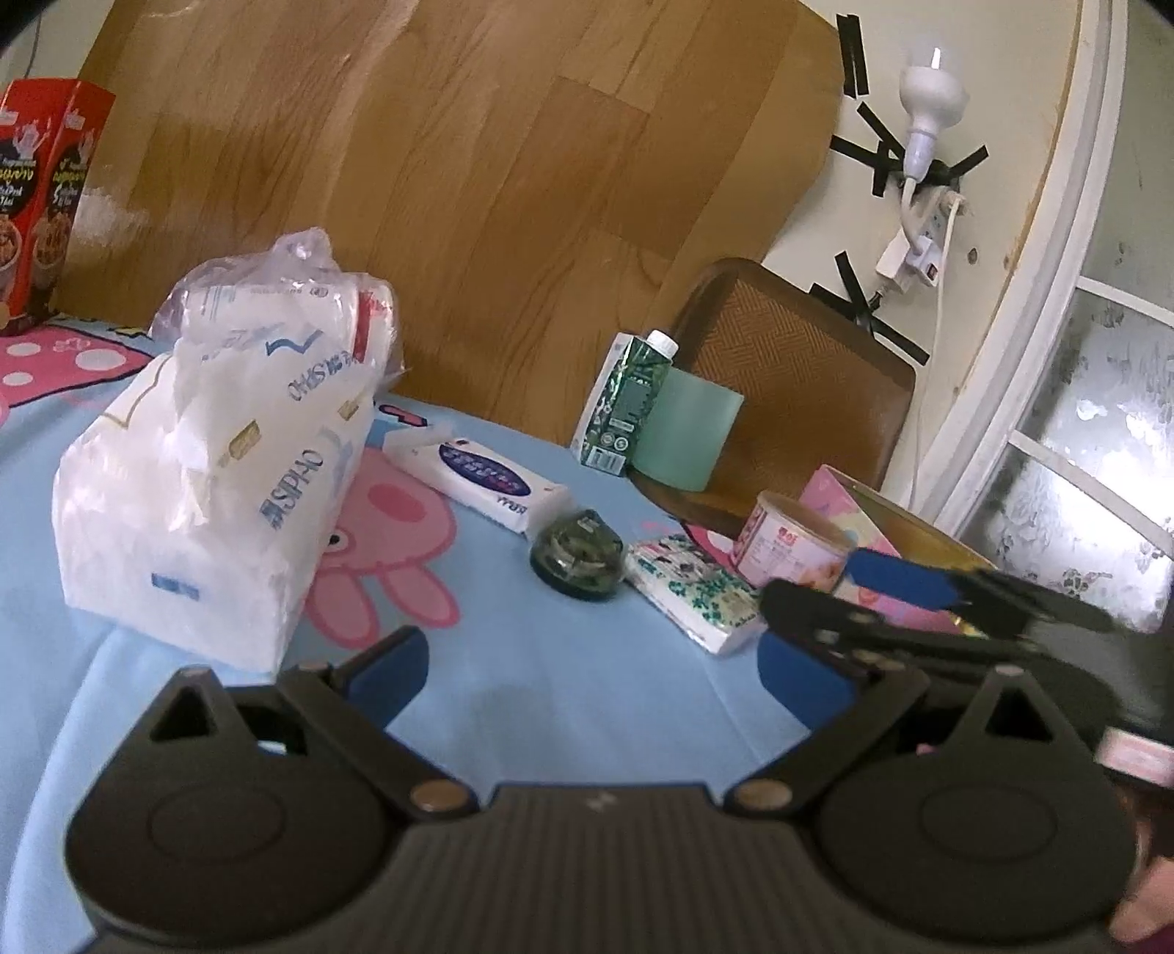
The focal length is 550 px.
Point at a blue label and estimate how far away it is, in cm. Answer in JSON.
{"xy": [479, 472], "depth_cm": 30.7}
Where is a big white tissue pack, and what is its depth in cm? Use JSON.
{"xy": [214, 485], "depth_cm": 11.5}
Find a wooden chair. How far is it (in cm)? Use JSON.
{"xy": [800, 382], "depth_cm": 55.2}
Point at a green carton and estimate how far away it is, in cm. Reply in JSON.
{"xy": [624, 399], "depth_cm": 45.6}
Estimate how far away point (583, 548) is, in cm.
28.1
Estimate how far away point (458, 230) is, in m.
0.414
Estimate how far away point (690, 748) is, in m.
0.194
